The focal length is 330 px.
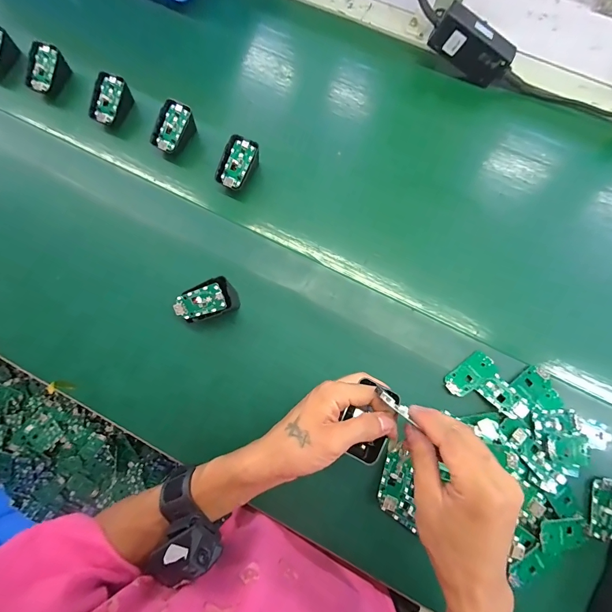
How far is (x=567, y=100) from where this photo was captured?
0.495 m

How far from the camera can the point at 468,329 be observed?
424 millimetres

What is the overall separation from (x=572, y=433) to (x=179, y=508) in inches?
16.86

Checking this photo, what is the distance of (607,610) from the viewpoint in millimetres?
339

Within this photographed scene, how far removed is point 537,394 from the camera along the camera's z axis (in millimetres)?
388

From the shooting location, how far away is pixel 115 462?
717 mm

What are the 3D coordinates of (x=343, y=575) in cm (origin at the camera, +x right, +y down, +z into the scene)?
(4.5, 32.3, 39.5)

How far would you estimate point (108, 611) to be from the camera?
24.5cm

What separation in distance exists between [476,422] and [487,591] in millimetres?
171

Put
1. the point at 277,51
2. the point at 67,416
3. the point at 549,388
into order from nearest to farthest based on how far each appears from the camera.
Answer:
the point at 549,388 < the point at 277,51 < the point at 67,416

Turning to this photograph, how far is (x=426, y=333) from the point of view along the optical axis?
41.1 cm

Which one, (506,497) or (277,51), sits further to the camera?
(277,51)

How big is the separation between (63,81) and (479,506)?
0.761 meters

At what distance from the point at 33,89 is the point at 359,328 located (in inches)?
24.52

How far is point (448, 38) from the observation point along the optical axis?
18.47 inches

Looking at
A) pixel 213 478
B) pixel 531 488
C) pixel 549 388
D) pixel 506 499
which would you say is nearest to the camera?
pixel 506 499

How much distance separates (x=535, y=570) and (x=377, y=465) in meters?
0.194

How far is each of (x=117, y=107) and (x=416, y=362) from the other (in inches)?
21.95

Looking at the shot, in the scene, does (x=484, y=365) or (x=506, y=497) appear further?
(x=484, y=365)

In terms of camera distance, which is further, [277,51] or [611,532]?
[277,51]

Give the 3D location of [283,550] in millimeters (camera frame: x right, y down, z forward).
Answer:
(-24, 267, 359)

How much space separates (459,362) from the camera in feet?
1.332

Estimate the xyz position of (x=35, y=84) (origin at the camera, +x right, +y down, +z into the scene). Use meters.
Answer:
(-0.412, -0.338, 0.502)
